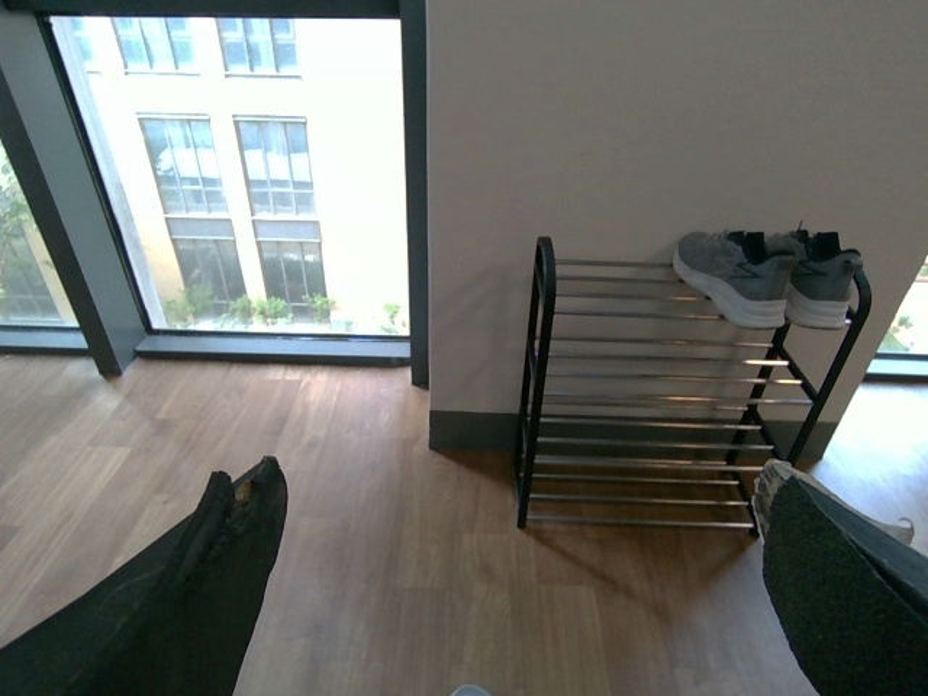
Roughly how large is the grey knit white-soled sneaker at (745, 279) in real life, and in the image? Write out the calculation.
Actual size ~ 16.2 cm
Edges: (682, 279), (789, 279)
Size in the image = 789 - 682 = 107 px
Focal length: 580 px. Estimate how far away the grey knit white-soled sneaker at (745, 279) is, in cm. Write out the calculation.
Depth = focal length * actual size / size in the image = 580 * 16.2 / 107 = 87.8 cm
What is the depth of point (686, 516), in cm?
107.3
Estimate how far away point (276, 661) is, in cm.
84.5
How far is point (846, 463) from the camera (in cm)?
124.9
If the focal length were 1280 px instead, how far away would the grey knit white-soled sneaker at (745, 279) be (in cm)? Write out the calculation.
Depth = focal length * actual size / size in the image = 1280 * 16.2 / 107 = 193.8 cm
